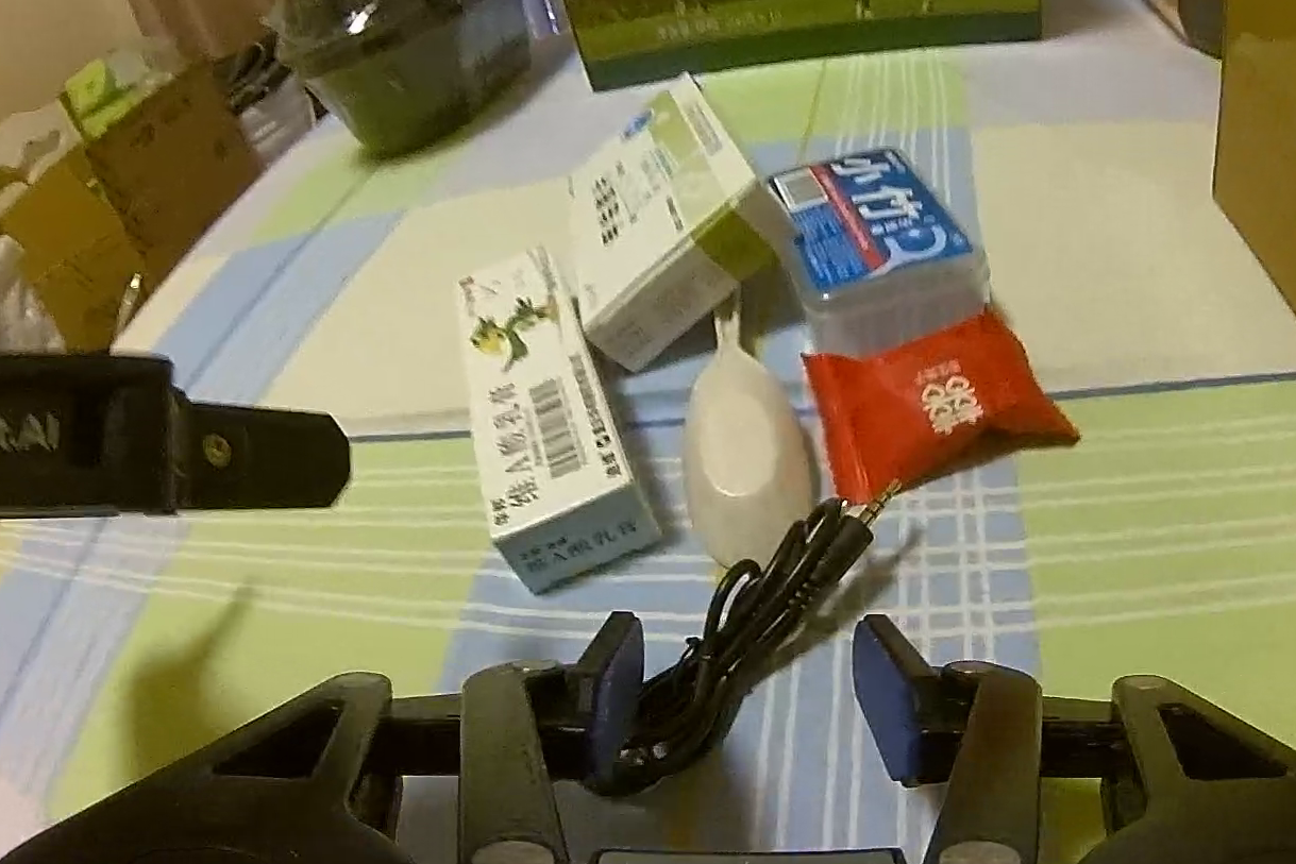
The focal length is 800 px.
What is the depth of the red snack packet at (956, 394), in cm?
21.0
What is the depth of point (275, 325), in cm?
33.6
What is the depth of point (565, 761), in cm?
9.6
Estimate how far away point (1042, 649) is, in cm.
16.0
